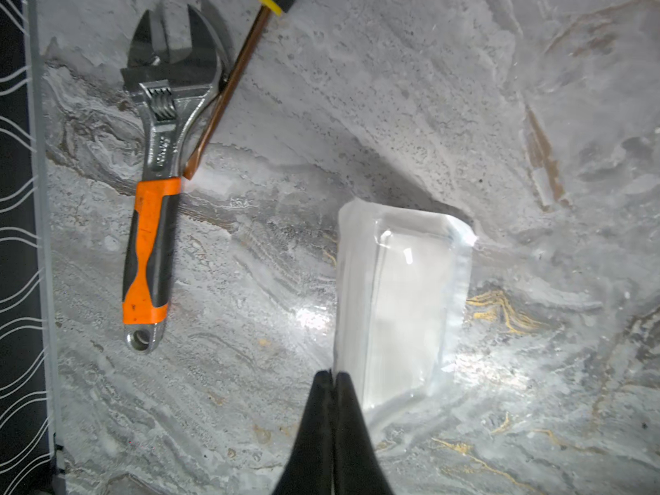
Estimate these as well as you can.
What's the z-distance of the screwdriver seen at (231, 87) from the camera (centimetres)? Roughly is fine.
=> The depth is 15 cm.
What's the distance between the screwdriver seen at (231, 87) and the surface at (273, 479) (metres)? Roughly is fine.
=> That's roughly 0.26 m.
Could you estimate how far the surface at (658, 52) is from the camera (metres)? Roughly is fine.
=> Its depth is about 0.12 m.
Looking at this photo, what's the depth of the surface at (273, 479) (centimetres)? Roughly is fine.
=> Somewhere near 22 cm.
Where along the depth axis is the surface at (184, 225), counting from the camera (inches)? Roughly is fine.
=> Somewhere near 7 in.
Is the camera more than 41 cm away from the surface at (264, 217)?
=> no
